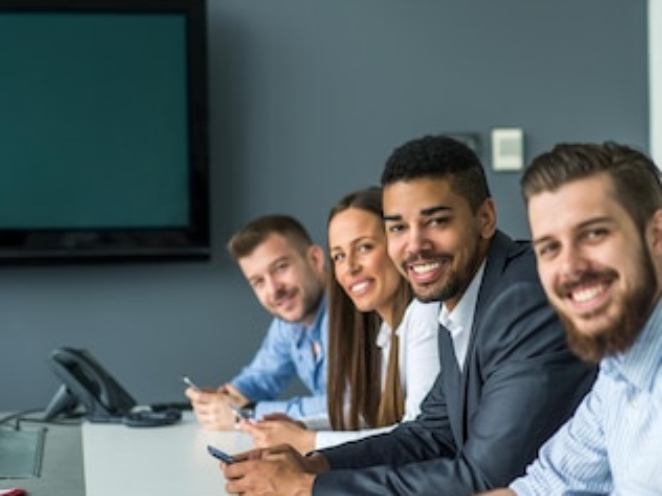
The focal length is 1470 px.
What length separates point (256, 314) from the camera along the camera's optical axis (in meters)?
5.44

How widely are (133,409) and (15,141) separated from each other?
4.77ft

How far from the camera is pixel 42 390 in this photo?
5.35m

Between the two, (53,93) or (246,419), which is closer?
(246,419)

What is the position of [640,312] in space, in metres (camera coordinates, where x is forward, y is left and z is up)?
(2.00, -0.42, -0.09)

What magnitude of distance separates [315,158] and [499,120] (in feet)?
2.34

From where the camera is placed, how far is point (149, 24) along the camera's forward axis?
5212mm

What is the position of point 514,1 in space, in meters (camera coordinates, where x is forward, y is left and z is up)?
(5.51, -0.69, 0.93)

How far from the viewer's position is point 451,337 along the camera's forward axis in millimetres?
2993

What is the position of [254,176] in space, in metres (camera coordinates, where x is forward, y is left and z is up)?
(5.41, 0.28, 0.26)

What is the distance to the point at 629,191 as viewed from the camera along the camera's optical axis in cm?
206

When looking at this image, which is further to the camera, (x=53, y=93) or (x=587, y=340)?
(x=53, y=93)

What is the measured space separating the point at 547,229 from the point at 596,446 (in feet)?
1.12

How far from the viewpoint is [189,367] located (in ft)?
17.8

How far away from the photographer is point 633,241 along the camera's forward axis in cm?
204

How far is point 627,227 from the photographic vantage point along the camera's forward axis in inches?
80.7

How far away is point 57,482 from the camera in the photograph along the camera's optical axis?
2.97 metres

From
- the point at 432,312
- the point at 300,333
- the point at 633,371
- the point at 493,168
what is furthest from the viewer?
the point at 493,168

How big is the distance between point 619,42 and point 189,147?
1.69m

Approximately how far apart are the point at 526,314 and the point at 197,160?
9.12 ft

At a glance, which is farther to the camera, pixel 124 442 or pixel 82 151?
pixel 82 151

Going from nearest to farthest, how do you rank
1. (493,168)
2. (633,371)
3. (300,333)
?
(633,371), (300,333), (493,168)

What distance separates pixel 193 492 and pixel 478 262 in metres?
0.74
